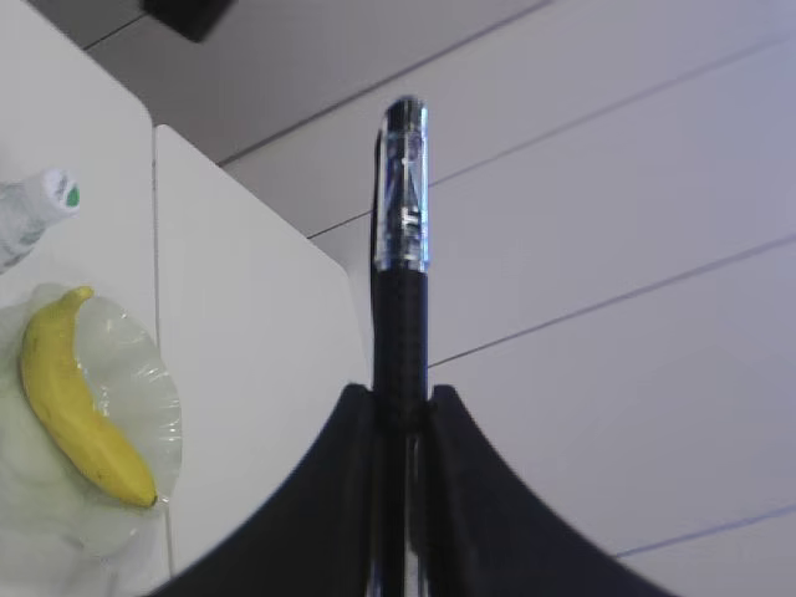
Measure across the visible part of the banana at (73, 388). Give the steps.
True span ≈ 16.8 cm
Endpoints: (47, 305), (108, 493)
Span in pixels = sqrt((108 - 47)^2 + (493 - 305)^2) = 198 px
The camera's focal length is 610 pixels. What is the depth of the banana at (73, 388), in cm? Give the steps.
Distance from the camera = focal length * true span / span in pixels = 610 * 16.8 / 198 = 51.8 cm
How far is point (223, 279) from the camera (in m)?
0.897
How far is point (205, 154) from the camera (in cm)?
171.1
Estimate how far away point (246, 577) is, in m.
0.062
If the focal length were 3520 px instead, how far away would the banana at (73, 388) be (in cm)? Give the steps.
Distance from the camera = focal length * true span / span in pixels = 3520 * 16.8 / 198 = 298.7 cm
